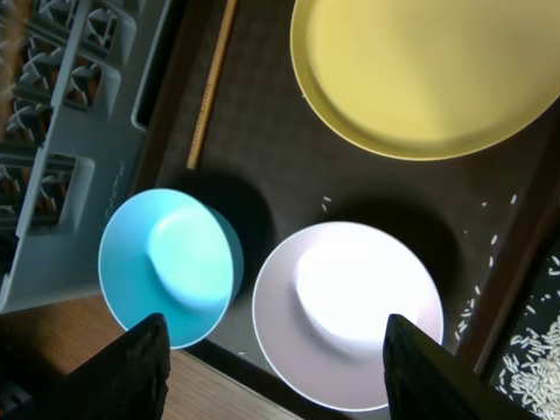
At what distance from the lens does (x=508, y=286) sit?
0.251 metres

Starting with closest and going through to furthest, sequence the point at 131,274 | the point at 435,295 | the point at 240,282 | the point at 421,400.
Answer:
the point at 421,400
the point at 435,295
the point at 240,282
the point at 131,274

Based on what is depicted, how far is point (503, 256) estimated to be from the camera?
251mm

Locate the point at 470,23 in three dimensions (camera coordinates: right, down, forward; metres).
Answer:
(0.128, -0.125, 0.254)

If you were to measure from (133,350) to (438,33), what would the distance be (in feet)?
0.909

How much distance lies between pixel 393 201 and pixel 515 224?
7.8 centimetres

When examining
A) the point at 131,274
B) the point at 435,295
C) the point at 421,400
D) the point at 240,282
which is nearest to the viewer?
the point at 421,400

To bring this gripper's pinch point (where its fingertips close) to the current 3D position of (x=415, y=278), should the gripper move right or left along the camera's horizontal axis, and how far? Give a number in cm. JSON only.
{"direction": "right", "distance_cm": 9.0}

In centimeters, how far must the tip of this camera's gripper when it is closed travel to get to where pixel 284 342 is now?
18.5

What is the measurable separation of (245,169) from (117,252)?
127 mm

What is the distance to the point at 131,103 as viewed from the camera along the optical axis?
11.79 inches

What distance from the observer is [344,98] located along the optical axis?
281mm

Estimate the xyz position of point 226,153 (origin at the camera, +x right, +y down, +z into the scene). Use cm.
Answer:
(-4.4, -4.7, 31.3)

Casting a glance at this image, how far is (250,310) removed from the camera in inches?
12.09

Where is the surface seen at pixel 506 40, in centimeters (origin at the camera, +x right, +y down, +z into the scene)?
(14.7, -11.0, 24.6)

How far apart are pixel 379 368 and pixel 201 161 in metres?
0.210

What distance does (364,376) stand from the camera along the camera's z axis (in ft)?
0.852

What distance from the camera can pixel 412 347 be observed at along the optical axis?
0.077 metres

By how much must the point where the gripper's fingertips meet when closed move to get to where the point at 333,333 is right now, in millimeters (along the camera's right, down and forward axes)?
(41, 55, 180)

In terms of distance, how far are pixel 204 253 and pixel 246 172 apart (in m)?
0.078

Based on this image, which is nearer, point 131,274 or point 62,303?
point 131,274

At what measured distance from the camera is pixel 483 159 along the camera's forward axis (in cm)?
25.5

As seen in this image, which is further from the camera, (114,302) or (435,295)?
(114,302)

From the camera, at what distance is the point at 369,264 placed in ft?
0.880

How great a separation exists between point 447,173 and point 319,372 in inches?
6.48

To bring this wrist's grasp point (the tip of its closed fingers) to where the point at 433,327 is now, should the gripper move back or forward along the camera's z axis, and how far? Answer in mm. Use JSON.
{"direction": "forward", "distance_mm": 137}

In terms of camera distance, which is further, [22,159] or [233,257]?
[22,159]
